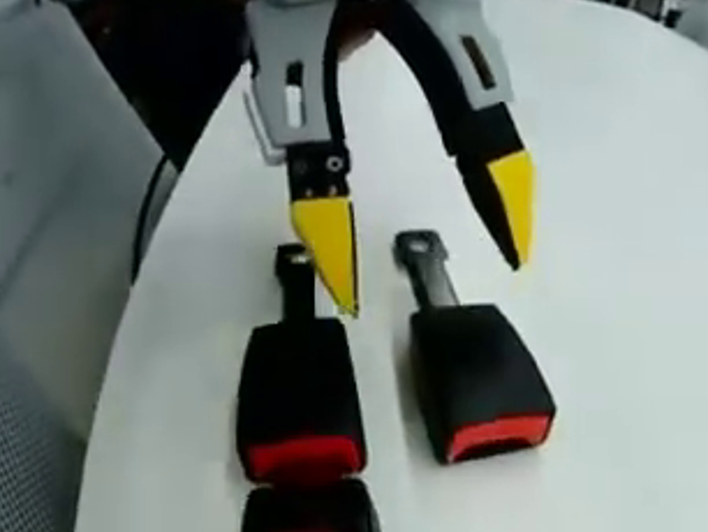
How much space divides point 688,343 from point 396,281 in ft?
0.595

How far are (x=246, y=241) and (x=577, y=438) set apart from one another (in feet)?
0.767

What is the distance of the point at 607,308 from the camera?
0.265 m

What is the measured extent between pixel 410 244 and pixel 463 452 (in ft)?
0.475

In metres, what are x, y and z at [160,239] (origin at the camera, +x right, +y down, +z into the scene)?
(-0.138, -0.024, 0.333)

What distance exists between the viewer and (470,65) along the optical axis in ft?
0.634

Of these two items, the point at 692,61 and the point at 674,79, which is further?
the point at 692,61

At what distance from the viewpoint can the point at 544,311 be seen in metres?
0.264

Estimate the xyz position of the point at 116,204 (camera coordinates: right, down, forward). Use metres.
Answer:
(-0.179, -0.054, 0.342)

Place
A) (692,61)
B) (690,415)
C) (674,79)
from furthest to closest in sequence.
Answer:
(692,61) > (674,79) > (690,415)

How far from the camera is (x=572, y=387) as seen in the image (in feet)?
0.732

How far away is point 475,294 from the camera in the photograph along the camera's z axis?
0.276 metres

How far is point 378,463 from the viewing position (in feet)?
0.652

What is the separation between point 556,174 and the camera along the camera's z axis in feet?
1.264

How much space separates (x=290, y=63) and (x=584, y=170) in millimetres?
309

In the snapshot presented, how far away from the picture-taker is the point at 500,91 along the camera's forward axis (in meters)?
0.195

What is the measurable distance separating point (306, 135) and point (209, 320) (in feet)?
0.438

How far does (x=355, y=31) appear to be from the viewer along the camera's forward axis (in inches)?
8.43

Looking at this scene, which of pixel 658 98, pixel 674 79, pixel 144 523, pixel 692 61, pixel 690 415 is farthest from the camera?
pixel 692 61

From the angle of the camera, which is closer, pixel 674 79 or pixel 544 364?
pixel 544 364

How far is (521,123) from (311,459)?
1.333 feet

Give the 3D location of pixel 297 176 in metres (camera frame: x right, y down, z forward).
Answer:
(-0.022, -0.034, 0.186)

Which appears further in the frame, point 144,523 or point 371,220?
point 371,220
